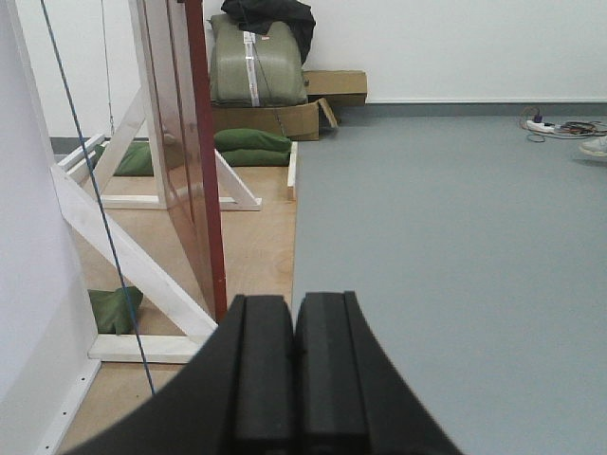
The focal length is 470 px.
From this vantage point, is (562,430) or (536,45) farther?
(536,45)

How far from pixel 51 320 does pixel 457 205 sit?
175.7cm

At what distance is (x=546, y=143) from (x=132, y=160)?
2.504m

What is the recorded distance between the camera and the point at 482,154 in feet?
9.230

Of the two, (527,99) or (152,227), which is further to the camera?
(527,99)

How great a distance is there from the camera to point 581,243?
1895 millimetres

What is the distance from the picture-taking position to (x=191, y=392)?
93mm

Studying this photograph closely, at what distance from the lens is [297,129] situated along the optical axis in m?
3.020

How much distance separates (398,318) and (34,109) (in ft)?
3.806

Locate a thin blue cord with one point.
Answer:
(101, 210)

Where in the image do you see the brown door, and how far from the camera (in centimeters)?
(186,143), 132.2 centimeters

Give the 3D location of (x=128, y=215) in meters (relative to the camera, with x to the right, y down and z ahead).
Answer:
(-0.734, 0.035, 2.099)

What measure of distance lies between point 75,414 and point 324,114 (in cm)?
234.1

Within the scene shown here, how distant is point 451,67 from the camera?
337.8 centimetres

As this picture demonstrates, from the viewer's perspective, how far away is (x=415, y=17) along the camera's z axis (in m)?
3.232

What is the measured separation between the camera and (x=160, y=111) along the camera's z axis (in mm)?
1701

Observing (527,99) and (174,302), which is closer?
(174,302)

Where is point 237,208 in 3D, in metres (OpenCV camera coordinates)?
(-0.254, 0.001, 2.152)

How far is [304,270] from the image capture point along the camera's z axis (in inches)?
68.28
